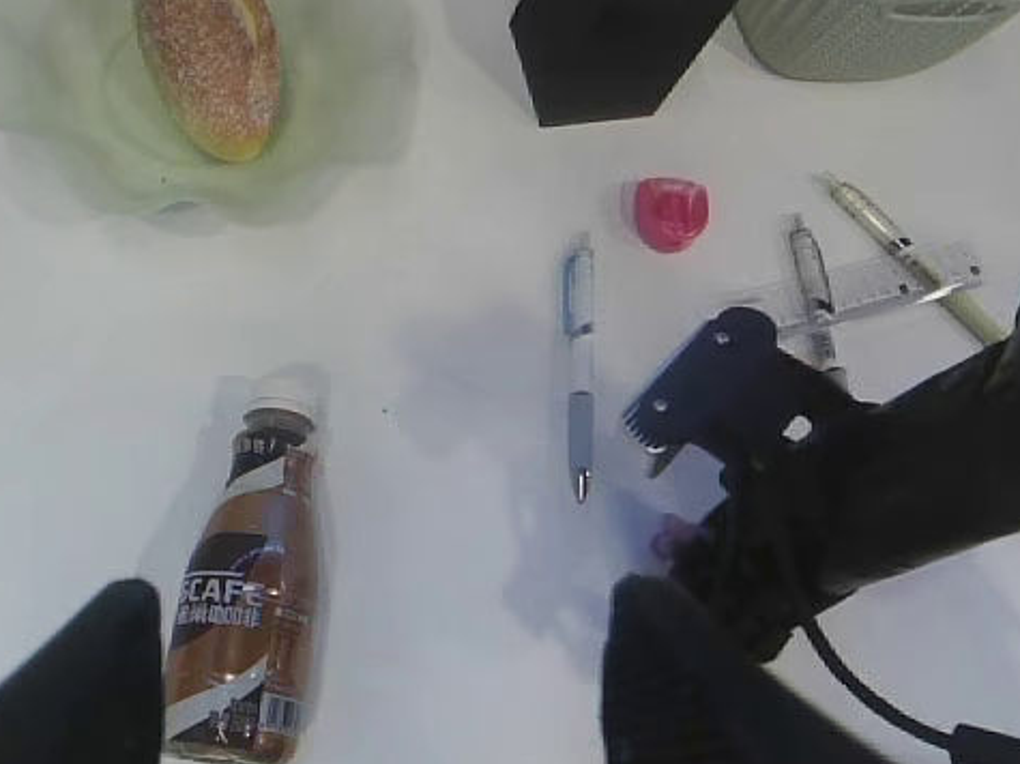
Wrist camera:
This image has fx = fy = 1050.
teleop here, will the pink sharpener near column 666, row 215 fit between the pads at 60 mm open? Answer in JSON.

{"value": true}

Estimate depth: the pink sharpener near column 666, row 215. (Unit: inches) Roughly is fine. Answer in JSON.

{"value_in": 22}

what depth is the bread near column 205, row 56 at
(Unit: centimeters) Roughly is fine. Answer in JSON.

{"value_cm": 50}

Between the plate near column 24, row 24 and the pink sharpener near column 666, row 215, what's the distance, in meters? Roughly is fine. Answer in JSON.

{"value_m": 0.34}

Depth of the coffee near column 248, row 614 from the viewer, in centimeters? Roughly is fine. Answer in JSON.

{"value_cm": 42}

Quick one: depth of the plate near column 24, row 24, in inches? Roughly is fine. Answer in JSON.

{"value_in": 21}

